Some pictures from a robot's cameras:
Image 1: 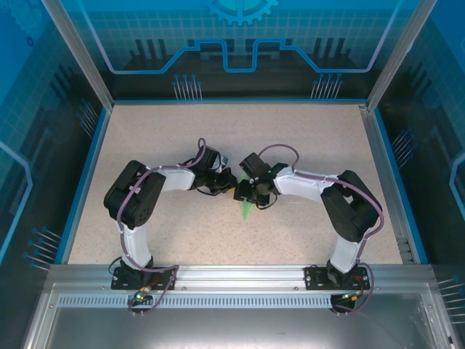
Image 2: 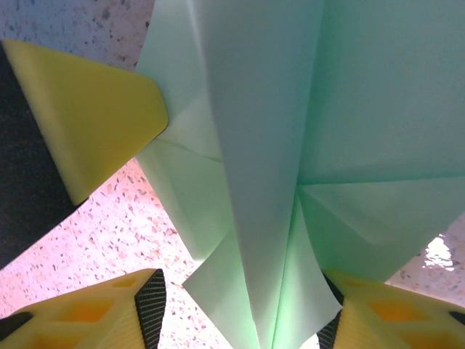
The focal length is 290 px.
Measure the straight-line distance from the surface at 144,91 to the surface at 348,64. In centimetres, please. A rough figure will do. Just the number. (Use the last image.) 6
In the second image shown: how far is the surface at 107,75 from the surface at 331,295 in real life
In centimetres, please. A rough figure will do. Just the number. 8
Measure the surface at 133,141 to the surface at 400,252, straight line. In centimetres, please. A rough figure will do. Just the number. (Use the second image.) 9
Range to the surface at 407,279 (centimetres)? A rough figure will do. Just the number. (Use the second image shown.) 9
